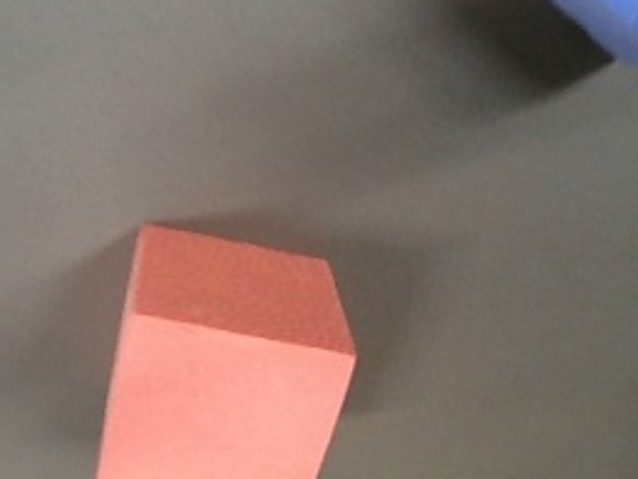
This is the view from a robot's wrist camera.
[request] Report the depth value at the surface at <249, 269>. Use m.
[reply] approx. 0.28m
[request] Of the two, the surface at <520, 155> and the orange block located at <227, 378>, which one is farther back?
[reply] the surface at <520, 155>
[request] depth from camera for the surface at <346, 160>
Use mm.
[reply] approx. 295mm
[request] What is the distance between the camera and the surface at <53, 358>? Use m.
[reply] approx. 0.31m
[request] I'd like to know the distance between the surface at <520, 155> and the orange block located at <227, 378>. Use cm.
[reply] approx. 11cm
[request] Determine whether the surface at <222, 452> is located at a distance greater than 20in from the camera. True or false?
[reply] false
